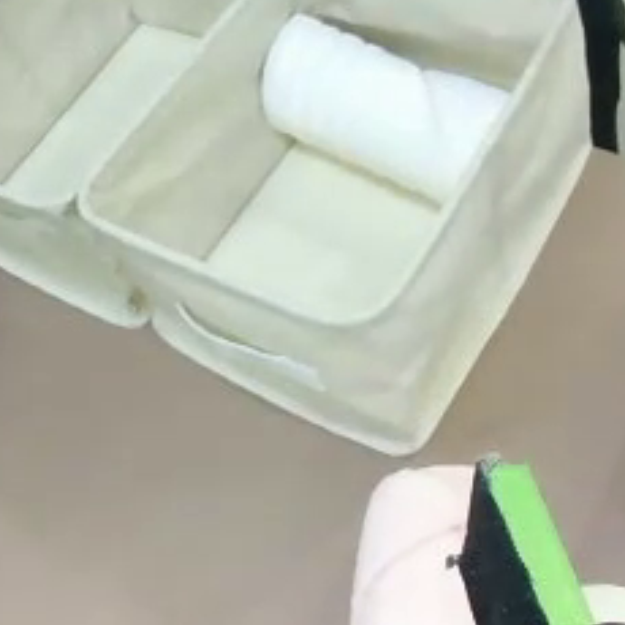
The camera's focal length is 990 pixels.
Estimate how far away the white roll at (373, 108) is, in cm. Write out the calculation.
Real size: about 8.1 cm
Endpoints: (350, 164), (396, 57)
Size in the image = sqrt((396 - 350)^2 + (164 - 57)^2) = 116 px
Distance = focal length * real size / size in the image = 990 * 8.1 / 116 = 69.1 cm
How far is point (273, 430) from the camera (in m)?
0.62
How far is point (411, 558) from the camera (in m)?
0.47
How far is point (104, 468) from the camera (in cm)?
64.1
